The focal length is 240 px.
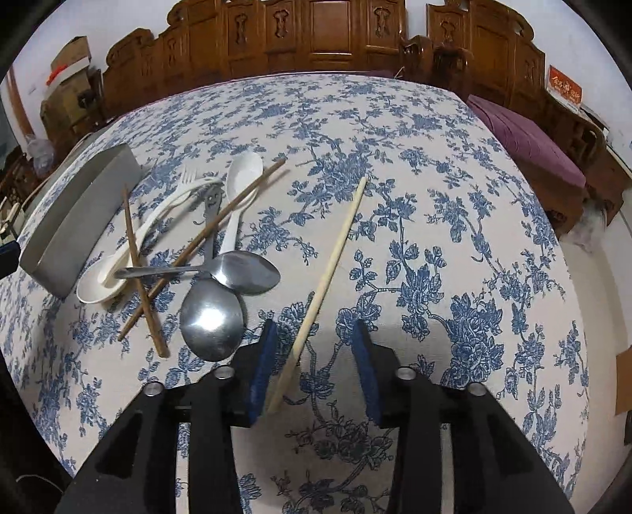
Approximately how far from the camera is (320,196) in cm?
19.8

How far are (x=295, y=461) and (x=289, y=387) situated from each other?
4.3 centimetres

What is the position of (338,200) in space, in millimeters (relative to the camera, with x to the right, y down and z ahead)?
(19, -55, 195)

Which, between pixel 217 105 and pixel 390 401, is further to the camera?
pixel 217 105

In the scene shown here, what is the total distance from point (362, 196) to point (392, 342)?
0.399ft

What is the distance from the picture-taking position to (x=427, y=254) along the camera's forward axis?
0.528 ft

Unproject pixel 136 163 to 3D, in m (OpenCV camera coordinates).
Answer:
(-0.235, -0.137, 0.236)

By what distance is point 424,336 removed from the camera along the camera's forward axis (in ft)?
0.426

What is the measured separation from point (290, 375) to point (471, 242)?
0.165 meters

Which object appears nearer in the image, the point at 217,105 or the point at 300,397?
the point at 300,397

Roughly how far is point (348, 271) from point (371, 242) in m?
0.029

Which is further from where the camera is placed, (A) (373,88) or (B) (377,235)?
(A) (373,88)

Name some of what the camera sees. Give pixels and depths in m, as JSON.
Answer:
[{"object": "pale chopstick", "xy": [335, 261], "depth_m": 0.162}, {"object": "floral tablecloth", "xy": [454, 237], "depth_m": 0.168}]

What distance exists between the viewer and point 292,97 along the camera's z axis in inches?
14.06

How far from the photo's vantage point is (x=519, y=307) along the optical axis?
131 millimetres

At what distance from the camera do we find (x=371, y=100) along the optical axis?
1.102 feet

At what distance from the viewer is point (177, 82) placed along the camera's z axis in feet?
3.194

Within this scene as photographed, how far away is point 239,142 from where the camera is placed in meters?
0.265
